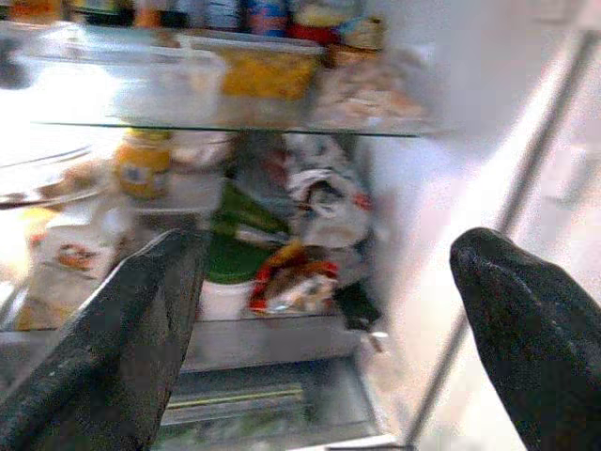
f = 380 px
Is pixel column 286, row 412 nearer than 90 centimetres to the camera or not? Yes.
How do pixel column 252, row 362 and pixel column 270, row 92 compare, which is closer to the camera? Pixel column 270, row 92.
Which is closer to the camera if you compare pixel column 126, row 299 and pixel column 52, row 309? Pixel column 126, row 299.
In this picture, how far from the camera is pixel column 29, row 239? 45.5 centimetres.
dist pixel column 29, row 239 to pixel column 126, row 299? 49.1 centimetres.
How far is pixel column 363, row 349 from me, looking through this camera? 51.0 centimetres.
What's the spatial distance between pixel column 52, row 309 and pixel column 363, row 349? 38.0 centimetres.
